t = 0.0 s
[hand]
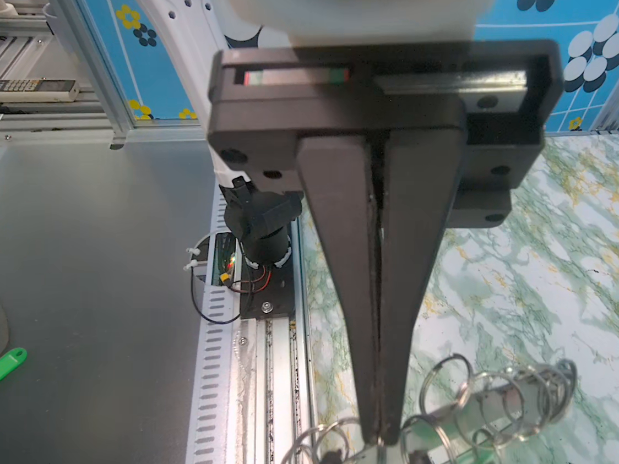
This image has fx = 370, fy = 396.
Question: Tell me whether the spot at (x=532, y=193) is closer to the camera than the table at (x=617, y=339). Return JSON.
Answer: {"estimate": false}

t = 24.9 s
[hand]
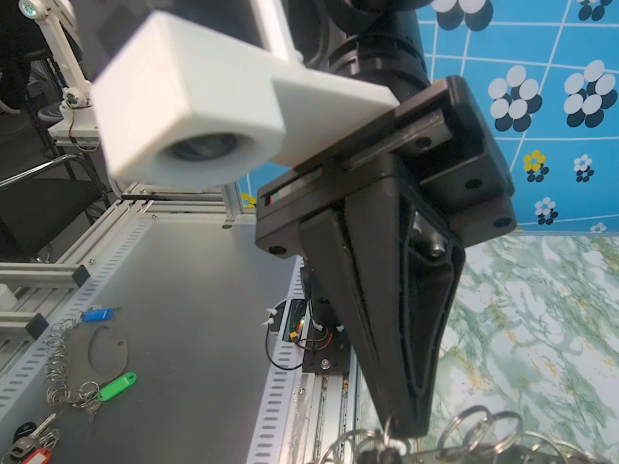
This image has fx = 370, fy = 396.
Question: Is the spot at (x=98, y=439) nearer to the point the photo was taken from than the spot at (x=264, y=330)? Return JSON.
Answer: {"estimate": true}

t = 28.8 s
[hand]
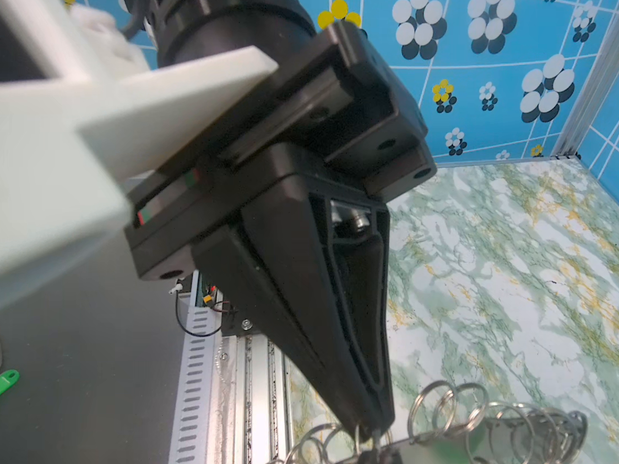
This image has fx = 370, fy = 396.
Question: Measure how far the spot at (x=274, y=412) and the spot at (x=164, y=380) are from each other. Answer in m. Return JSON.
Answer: {"estimate_m": 0.148}

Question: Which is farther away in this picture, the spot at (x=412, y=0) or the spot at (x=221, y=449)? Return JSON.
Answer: {"estimate": "spot at (x=412, y=0)"}

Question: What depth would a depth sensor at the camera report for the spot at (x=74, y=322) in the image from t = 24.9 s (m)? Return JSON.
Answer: {"estimate_m": 0.676}

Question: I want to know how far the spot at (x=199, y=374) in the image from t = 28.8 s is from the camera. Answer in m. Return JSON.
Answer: {"estimate_m": 0.499}

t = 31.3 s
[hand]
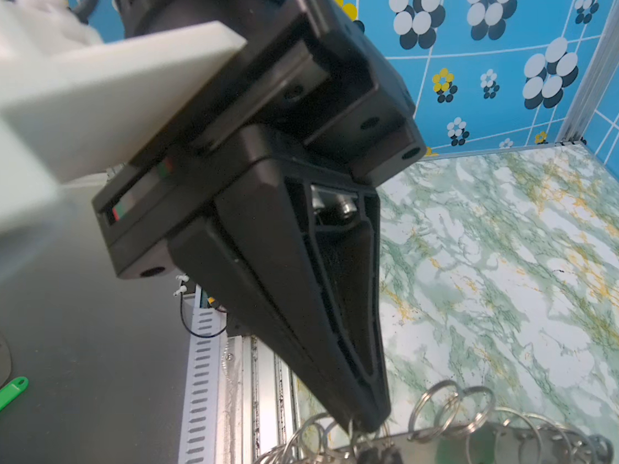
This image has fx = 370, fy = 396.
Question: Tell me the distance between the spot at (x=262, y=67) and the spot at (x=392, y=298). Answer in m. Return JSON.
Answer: {"estimate_m": 0.489}

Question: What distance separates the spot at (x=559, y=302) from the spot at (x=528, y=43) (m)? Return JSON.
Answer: {"estimate_m": 0.511}

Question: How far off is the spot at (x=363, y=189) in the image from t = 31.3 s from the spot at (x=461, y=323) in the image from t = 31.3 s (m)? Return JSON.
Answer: {"estimate_m": 0.445}

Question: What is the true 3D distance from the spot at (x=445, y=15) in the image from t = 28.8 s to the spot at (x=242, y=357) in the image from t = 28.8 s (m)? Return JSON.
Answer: {"estimate_m": 0.651}

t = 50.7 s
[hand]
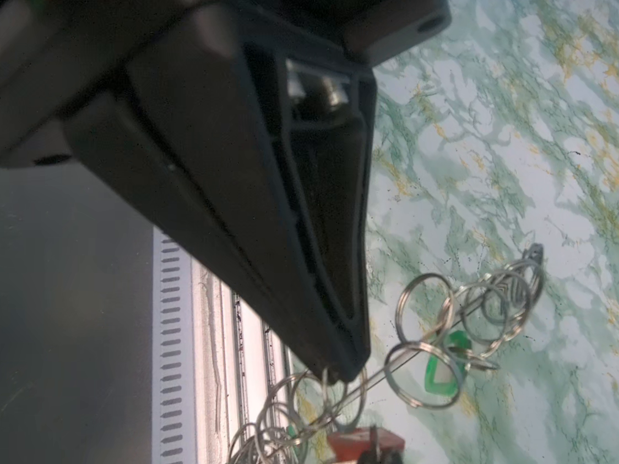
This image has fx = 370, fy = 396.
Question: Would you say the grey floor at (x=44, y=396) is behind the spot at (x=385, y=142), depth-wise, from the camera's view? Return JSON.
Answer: {"estimate": false}

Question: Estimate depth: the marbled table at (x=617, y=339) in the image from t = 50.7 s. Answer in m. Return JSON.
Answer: {"estimate_m": 0.392}

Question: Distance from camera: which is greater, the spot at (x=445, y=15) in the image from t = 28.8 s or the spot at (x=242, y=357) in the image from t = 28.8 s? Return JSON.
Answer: {"estimate": "spot at (x=445, y=15) in the image from t = 28.8 s"}

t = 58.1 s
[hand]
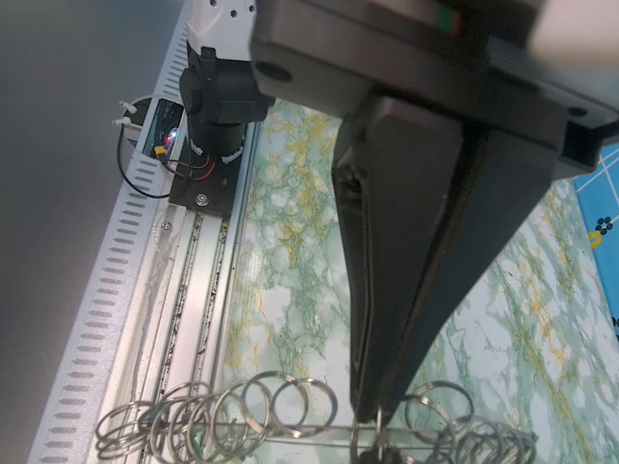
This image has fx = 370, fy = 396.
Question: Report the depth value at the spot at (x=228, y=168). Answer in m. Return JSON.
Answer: {"estimate_m": 0.518}

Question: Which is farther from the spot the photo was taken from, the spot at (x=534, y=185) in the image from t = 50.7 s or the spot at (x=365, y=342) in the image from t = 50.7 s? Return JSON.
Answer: {"estimate": "spot at (x=534, y=185) in the image from t = 50.7 s"}

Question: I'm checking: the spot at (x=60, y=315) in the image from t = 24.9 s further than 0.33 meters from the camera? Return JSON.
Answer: {"estimate": true}

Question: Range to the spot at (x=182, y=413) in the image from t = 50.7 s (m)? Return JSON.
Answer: {"estimate_m": 0.383}

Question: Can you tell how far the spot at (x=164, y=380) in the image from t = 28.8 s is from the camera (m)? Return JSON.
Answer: {"estimate_m": 0.498}

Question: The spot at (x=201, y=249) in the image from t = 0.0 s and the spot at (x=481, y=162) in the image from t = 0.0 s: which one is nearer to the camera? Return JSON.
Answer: {"estimate": "spot at (x=481, y=162) in the image from t = 0.0 s"}

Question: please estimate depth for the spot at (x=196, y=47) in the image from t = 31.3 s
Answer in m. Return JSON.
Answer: {"estimate_m": 0.093}

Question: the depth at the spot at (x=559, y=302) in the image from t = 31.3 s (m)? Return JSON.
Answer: {"estimate_m": 0.514}

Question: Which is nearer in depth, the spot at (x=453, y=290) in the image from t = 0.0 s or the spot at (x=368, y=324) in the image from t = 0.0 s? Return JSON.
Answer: {"estimate": "spot at (x=368, y=324) in the image from t = 0.0 s"}

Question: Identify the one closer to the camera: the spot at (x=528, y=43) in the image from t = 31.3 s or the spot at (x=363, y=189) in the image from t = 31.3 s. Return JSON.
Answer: {"estimate": "spot at (x=363, y=189) in the image from t = 31.3 s"}

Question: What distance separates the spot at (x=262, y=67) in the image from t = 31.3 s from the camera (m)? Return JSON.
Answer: {"estimate_m": 0.102}

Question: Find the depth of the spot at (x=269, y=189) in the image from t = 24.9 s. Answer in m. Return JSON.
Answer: {"estimate_m": 0.175}

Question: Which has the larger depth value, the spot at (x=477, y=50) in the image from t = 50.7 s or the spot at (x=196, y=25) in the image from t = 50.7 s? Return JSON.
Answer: {"estimate": "spot at (x=477, y=50) in the image from t = 50.7 s"}

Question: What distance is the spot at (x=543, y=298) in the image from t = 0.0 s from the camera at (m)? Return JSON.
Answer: {"estimate_m": 0.487}

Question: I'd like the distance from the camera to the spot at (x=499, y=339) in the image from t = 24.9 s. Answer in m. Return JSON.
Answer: {"estimate_m": 0.540}

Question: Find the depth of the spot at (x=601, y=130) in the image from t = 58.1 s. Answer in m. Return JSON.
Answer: {"estimate_m": 0.093}

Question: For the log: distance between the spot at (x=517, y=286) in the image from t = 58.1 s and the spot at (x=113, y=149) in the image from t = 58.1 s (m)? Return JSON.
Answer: {"estimate_m": 0.621}

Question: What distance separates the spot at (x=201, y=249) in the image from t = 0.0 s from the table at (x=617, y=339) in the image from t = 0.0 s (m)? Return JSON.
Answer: {"estimate_m": 0.600}

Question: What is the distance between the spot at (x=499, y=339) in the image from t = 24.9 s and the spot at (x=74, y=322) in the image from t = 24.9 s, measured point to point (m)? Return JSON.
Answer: {"estimate_m": 0.693}

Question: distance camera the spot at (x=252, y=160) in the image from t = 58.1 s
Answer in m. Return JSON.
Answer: {"estimate_m": 0.541}

